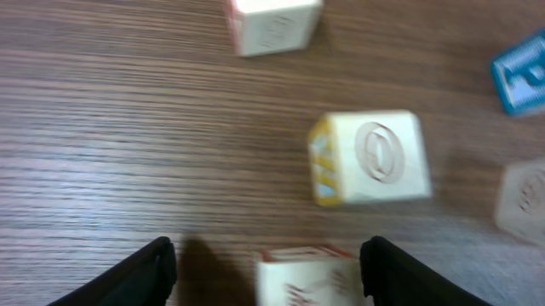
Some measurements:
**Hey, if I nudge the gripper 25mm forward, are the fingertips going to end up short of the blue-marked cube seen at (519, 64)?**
Yes

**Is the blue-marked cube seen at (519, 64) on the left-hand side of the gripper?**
No

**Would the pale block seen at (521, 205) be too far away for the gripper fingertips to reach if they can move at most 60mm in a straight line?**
Yes

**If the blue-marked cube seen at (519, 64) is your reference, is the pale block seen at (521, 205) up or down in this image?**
Down

